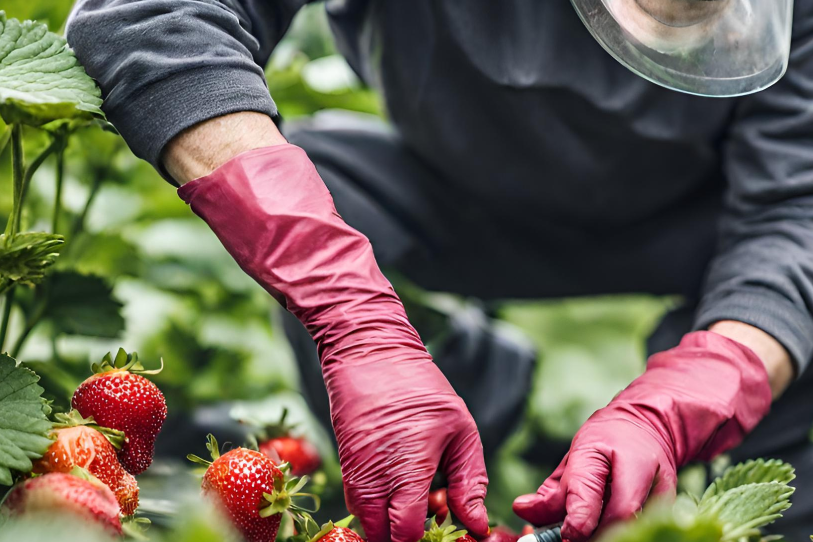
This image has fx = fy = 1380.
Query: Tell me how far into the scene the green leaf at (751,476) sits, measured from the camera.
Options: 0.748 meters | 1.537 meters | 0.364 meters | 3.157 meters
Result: 0.748 meters
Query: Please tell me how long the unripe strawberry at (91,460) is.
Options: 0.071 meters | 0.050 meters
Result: 0.050 meters
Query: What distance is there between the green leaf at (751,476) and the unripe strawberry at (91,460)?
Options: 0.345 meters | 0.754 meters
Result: 0.345 meters
